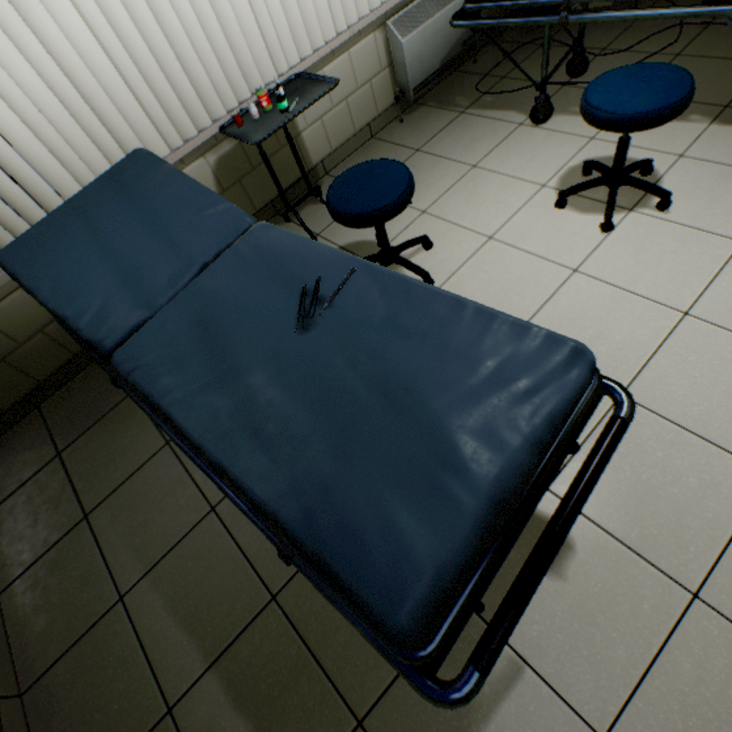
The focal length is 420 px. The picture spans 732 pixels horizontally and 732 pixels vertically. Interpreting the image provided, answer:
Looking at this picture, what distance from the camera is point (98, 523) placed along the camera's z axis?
2010 millimetres

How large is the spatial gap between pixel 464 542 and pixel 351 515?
23 cm

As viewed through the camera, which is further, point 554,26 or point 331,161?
point 554,26

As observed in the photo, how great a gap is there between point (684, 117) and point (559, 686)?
300cm

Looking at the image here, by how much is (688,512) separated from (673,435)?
0.92 ft

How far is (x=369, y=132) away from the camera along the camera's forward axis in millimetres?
3253

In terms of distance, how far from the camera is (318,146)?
3031mm

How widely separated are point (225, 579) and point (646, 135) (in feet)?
10.6

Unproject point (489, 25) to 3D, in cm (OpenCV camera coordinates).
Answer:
(70, -195, 240)

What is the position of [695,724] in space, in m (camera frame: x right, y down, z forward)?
(0.90, 0.98, 1.15)

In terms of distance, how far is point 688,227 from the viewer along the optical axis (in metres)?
2.05

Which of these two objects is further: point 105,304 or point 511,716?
point 105,304

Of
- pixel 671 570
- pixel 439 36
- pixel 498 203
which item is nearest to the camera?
pixel 671 570

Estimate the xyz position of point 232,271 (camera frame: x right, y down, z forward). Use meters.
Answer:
(-0.46, -0.33, 1.44)

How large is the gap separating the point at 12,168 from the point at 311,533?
223 centimetres

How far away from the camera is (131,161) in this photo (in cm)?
174

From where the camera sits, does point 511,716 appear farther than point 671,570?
No

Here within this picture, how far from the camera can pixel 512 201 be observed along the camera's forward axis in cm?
247

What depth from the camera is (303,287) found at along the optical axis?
1.27 m

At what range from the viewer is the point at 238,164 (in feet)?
8.87

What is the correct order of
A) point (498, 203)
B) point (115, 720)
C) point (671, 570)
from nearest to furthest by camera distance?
point (671, 570)
point (115, 720)
point (498, 203)

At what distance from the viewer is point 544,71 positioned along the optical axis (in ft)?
8.32

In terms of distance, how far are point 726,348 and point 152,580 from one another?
255cm
